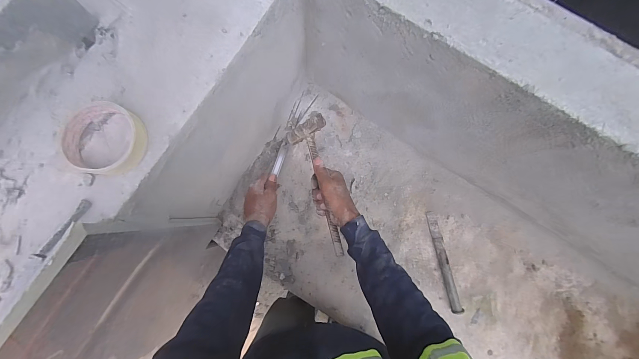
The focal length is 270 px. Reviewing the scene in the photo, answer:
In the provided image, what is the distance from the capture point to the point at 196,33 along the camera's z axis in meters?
0.356

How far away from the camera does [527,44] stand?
35.5cm

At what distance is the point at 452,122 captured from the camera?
49.7 centimetres

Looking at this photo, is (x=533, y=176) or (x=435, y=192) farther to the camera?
(x=435, y=192)

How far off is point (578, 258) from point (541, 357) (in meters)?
0.252

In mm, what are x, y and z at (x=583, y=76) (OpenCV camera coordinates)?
(340, -132, 350)

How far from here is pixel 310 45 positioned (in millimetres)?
533

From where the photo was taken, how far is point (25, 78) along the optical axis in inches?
12.39

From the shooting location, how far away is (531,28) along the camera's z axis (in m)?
0.359

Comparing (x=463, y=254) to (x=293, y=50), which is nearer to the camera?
(x=293, y=50)

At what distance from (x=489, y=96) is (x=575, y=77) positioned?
3.71 inches

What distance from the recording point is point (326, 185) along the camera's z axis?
1.638 ft

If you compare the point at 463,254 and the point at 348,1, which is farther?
the point at 463,254

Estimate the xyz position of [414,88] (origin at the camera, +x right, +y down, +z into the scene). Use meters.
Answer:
(0.166, -0.159, 0.473)

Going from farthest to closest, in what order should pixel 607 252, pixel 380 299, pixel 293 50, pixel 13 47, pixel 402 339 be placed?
pixel 607 252, pixel 293 50, pixel 380 299, pixel 402 339, pixel 13 47

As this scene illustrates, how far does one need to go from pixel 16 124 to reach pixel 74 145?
0.281ft

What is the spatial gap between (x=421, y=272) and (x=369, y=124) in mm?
391

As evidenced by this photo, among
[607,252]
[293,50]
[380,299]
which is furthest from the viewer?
[607,252]

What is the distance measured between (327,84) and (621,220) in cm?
61.2

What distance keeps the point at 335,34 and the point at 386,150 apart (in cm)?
32.2

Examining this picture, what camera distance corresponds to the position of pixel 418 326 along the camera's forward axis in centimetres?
38.2

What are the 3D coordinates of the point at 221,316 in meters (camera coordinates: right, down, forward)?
(-0.142, 0.200, 0.395)

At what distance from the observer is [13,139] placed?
0.329m
